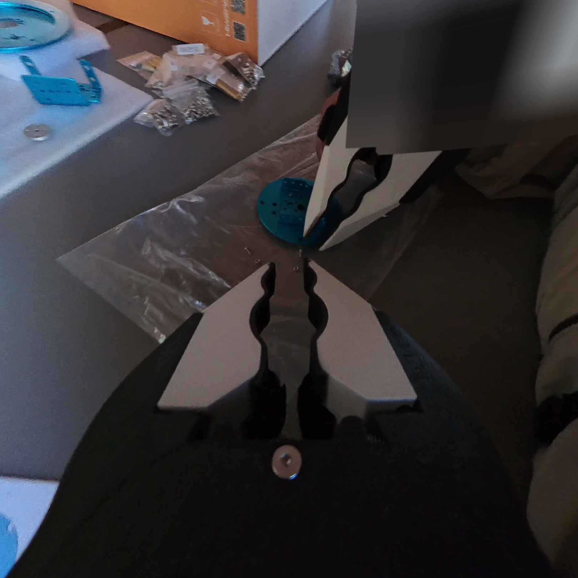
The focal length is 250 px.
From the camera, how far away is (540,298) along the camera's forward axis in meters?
0.216

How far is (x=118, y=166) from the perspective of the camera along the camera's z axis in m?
0.232

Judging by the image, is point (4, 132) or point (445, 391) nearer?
point (445, 391)

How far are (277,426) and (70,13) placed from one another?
1.835 feet

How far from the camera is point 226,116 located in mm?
280

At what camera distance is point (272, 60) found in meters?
0.343

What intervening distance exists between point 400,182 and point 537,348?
17.6 centimetres

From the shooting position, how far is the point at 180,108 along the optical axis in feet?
0.875

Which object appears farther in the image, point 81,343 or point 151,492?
point 81,343

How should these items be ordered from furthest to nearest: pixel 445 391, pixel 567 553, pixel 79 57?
1. pixel 79 57
2. pixel 567 553
3. pixel 445 391

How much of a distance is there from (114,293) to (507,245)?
0.344 meters

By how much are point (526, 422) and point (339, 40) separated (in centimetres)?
53.6

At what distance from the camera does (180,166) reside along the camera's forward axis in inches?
9.49

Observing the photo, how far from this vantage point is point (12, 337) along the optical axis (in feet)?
0.535

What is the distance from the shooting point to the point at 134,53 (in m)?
0.312

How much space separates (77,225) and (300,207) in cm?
18.2

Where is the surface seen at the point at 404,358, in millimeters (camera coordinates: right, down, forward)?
(36, 21, 76)

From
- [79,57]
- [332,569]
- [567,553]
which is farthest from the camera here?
[79,57]

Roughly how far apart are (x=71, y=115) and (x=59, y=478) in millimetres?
307

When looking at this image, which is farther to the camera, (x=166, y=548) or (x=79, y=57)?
(x=79, y=57)

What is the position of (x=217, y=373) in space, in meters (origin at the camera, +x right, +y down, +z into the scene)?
(-0.020, 0.024, 0.072)

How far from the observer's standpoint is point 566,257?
216 millimetres

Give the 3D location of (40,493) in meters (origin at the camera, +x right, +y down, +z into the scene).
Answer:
(-0.129, 0.106, 0.133)
